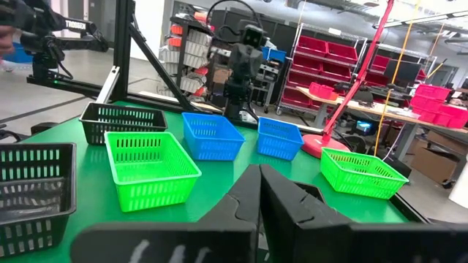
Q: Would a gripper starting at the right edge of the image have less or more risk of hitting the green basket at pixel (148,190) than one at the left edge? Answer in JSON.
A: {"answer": "less"}
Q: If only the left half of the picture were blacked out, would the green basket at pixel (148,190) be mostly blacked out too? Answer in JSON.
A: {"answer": "yes"}
